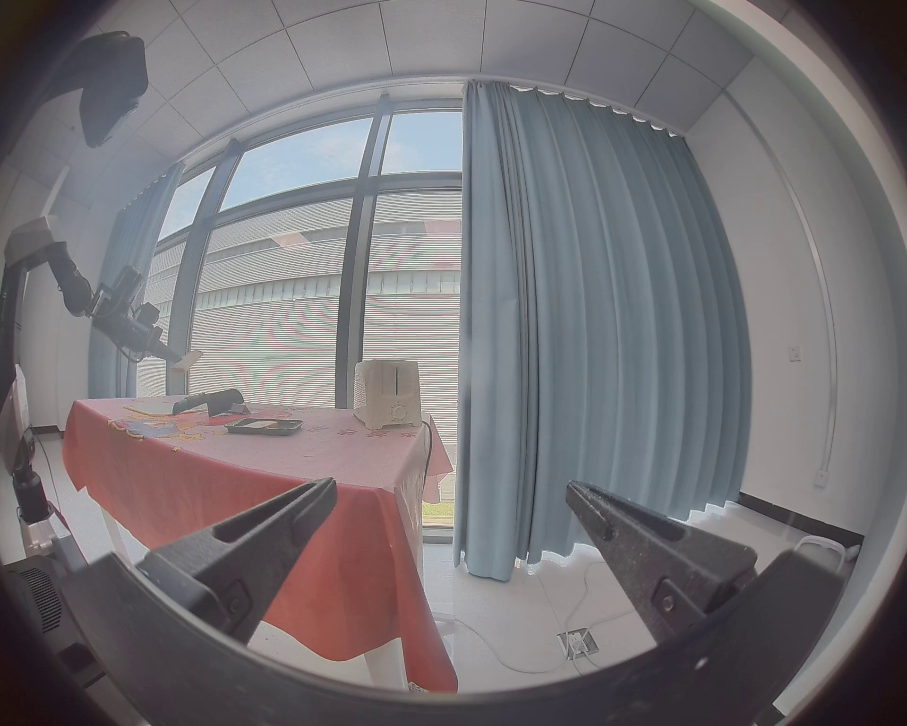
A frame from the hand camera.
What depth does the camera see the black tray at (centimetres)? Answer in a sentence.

The black tray lies at roughly 46 centimeters from the camera.

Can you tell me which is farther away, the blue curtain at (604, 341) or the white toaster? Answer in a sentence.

Ranking the blue curtain at (604, 341) and the white toaster by depth, the farther comes out as the blue curtain.

